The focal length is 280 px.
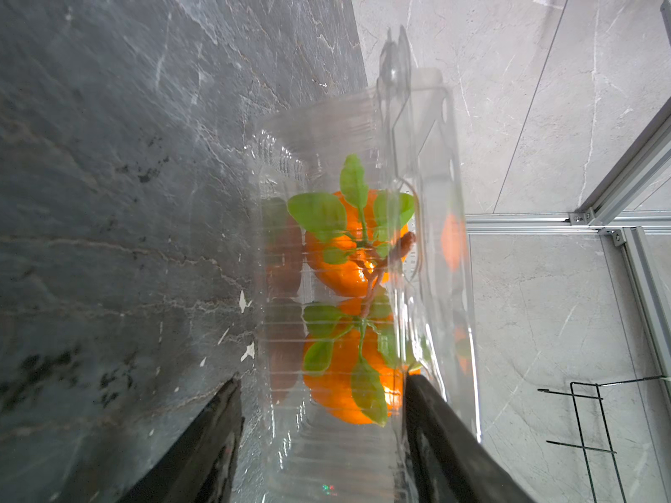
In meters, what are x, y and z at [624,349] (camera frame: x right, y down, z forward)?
(0.523, 0.167, 0.541)

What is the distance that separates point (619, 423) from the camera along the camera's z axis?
507mm

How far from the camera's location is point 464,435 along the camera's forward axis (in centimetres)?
7.1

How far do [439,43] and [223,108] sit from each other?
351 millimetres

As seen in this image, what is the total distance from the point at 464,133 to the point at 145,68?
0.492m

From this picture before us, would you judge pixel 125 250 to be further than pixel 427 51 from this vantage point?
No

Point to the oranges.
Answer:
[352, 265]

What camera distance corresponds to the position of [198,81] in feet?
0.332

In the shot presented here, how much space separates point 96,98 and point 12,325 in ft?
0.176

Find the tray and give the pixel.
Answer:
(332, 457)

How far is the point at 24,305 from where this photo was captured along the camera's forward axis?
0.190ft

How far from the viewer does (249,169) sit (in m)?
0.133

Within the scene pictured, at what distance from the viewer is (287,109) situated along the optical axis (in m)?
0.167

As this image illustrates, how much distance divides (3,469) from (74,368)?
0.062 feet

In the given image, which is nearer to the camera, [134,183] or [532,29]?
[134,183]

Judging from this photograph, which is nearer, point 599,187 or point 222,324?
point 222,324

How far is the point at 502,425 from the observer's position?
55.2 cm

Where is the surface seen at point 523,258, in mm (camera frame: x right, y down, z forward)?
(416, 14, 647)

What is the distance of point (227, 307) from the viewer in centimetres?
12.0
